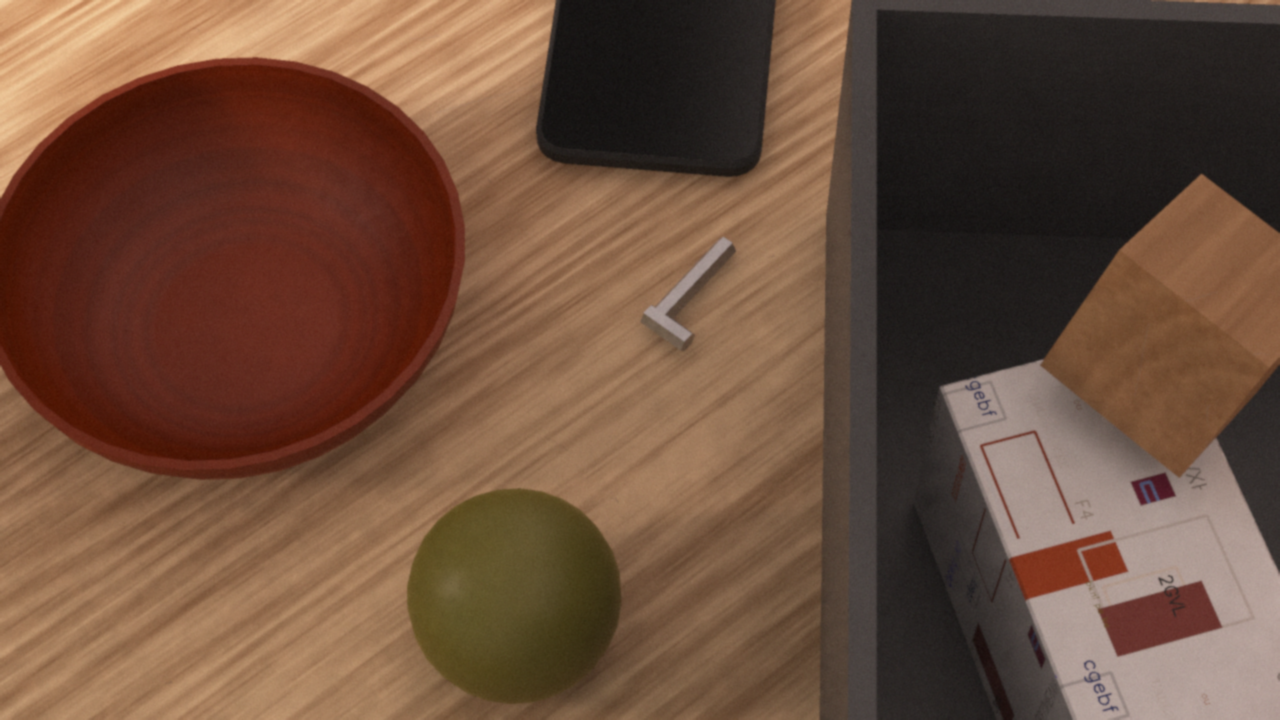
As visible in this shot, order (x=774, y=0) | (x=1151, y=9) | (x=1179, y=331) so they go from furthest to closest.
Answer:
1. (x=774, y=0)
2. (x=1151, y=9)
3. (x=1179, y=331)

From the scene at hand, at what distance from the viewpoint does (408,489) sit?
693mm

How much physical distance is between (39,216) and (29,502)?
0.092m

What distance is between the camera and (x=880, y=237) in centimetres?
73.4

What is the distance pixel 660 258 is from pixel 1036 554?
0.636 ft

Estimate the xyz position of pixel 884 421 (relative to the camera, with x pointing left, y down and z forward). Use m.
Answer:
(-0.078, 0.020, 0.700)

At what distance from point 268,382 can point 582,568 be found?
0.146 m

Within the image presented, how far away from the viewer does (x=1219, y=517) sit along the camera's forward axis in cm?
59.8

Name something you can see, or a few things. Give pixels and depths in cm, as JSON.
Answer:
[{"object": "cube", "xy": [1178, 326], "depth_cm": 56.7}, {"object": "hex key", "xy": [684, 294], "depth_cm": 72.0}]

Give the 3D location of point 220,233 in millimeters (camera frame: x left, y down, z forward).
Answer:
(141, -42, 735)

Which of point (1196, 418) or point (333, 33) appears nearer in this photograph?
point (1196, 418)

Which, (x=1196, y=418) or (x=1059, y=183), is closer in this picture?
(x=1196, y=418)

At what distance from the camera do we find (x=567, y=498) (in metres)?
0.691

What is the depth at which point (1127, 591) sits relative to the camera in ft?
1.928

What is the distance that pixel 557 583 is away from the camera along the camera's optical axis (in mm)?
614

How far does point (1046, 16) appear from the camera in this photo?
2.075 feet

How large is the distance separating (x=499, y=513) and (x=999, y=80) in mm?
199

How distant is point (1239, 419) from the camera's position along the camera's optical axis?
2.294 feet
